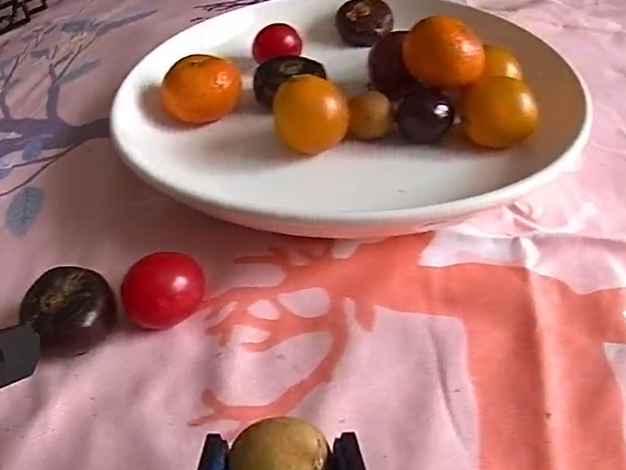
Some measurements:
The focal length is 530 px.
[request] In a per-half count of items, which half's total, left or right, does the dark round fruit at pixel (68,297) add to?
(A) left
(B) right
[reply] A
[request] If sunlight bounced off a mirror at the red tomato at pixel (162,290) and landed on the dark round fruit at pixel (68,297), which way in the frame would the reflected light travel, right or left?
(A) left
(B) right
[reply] A
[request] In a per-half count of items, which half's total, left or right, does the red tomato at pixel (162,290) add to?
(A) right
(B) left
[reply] B
